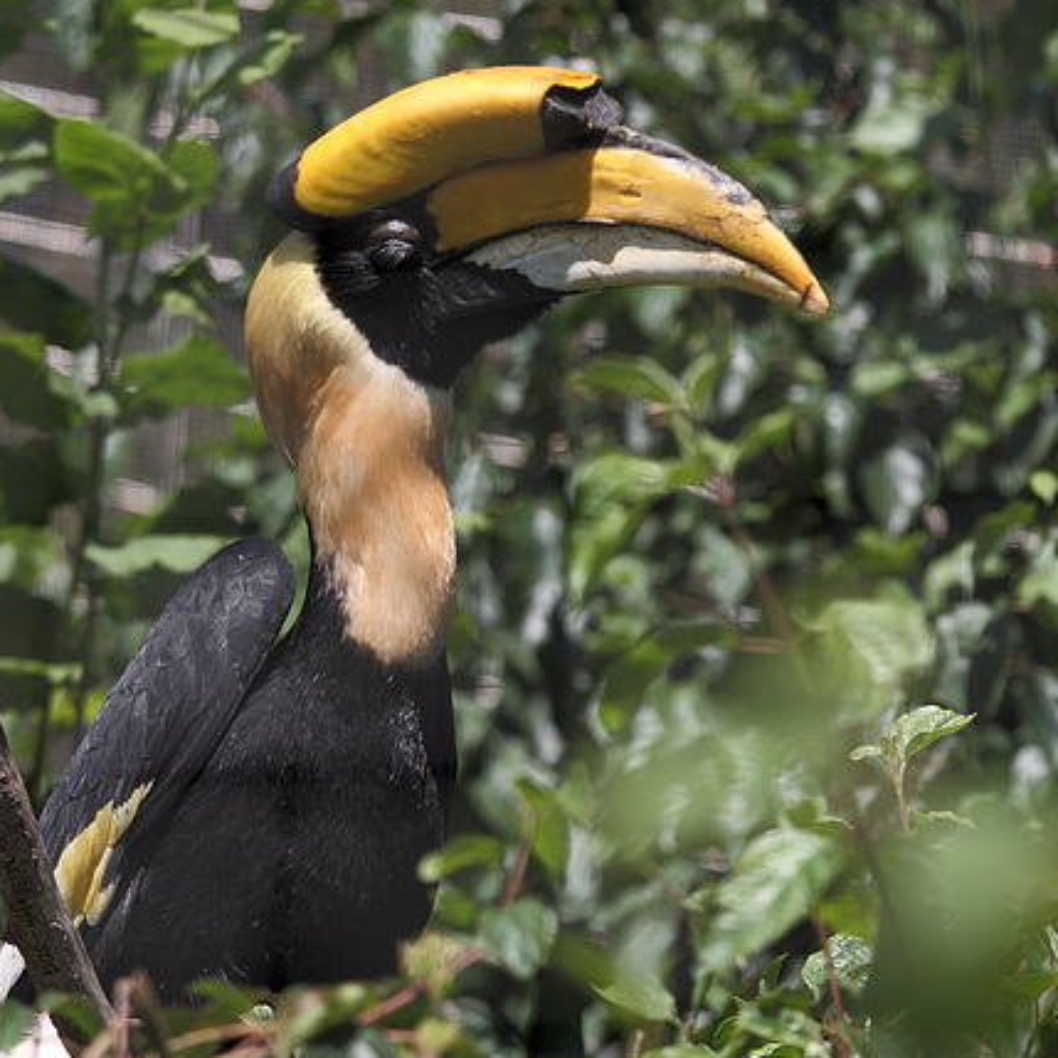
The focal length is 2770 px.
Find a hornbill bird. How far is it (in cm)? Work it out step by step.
Position in the image: (356, 400)
Endpoints: (156, 985), (570, 75)
Apparent span = √((570 - 156)² + (985 - 75)²) = 1000 px
Physical span ≈ 50.0 cm
Depth = focal length × physical span / apparent span = 2770 × 50.0 / 1000 = 138.5 cm
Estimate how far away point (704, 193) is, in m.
1.336
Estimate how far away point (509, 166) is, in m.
1.370
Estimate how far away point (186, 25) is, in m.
1.624
